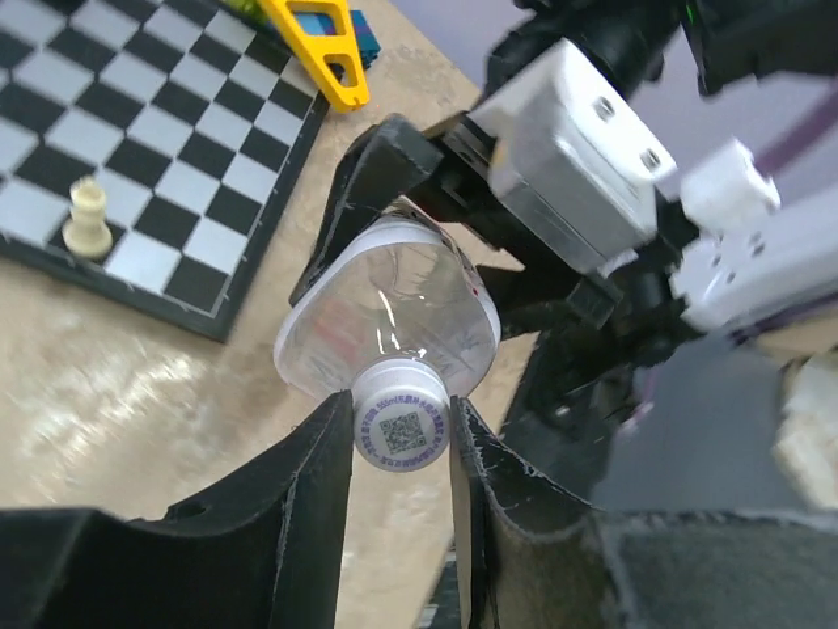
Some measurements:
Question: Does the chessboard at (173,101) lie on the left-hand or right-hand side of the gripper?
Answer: left

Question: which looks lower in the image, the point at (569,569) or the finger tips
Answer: the point at (569,569)

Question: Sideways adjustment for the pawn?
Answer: 20.0 cm to the left

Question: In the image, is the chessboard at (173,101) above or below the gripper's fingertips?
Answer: above

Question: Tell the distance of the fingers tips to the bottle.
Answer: 4.0 cm

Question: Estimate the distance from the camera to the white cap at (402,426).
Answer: 14.1 cm

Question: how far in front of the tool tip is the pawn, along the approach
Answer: 16.5 cm

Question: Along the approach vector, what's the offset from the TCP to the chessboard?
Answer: 31.2 cm

